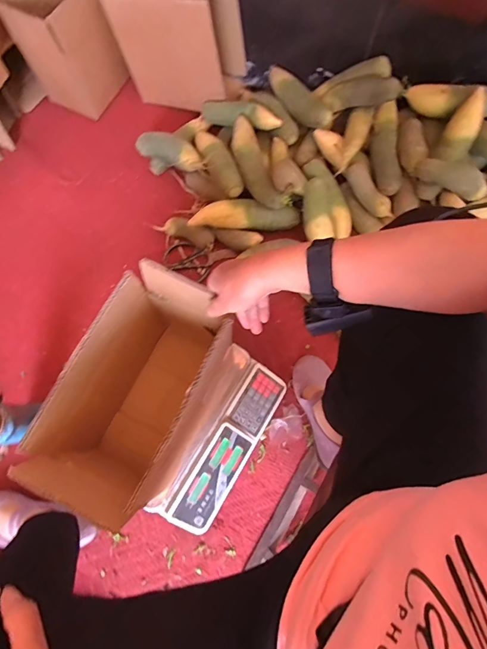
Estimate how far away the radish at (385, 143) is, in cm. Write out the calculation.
Endpoints: (382, 104), (388, 196)
Physical span ≈ 20.8 cm
Apparent span = √((388 - 382)² + (196 - 104)²) = 92 px
Focal length ≈ 370 px
Depth = focal length · physical span / apparent span = 370 · 20.8 / 92 = 83.7 cm
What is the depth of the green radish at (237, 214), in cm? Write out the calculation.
Endpoints: (192, 216), (300, 221)
Physical span ≈ 24.4 cm
Apparent span = √((300 - 192)² + (221 - 216)²) = 108 px
Depth = focal length · physical span / apparent span = 370 · 24.4 / 108 = 83.6 cm
